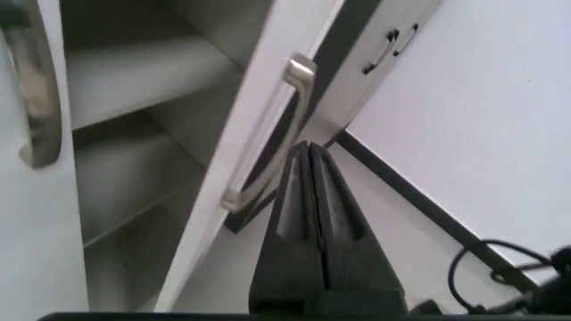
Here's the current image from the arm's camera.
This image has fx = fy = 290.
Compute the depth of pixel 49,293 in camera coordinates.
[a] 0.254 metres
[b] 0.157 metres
[a] 0.254 metres

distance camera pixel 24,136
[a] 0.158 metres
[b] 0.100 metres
[a] 0.158 metres

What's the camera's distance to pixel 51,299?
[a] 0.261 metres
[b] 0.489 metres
[a] 0.261 metres

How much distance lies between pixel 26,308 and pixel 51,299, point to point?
0.022 metres

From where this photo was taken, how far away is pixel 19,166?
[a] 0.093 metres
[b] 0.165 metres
[b] 0.165 metres

